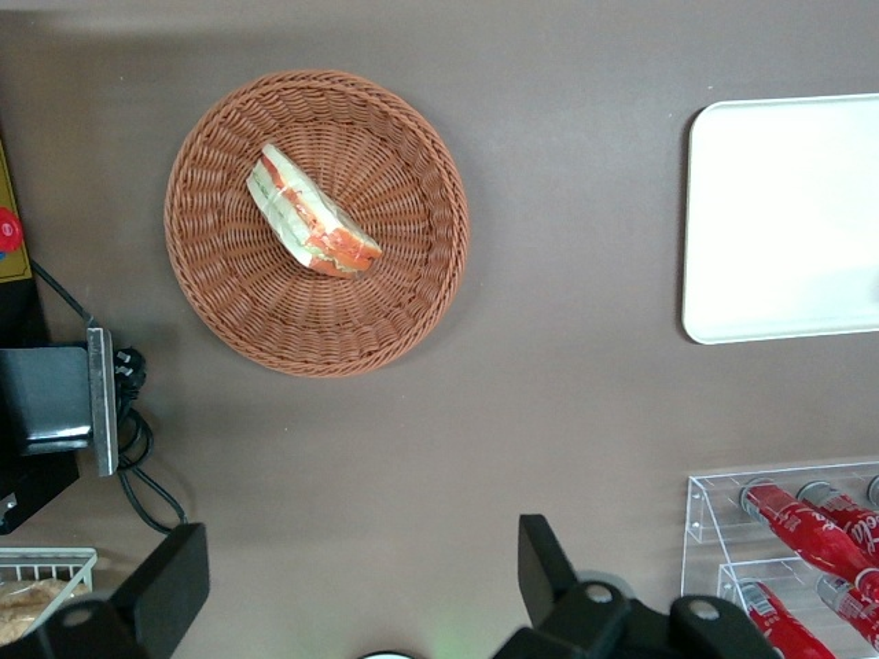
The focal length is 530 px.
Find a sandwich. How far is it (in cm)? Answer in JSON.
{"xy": [309, 214], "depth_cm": 45.9}
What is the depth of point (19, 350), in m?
0.50
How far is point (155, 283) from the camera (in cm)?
56.7
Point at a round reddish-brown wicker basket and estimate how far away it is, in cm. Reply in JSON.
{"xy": [372, 302], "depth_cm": 57.4}
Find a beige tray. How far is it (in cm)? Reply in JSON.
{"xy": [782, 220], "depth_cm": 59.8}
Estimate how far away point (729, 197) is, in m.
0.59
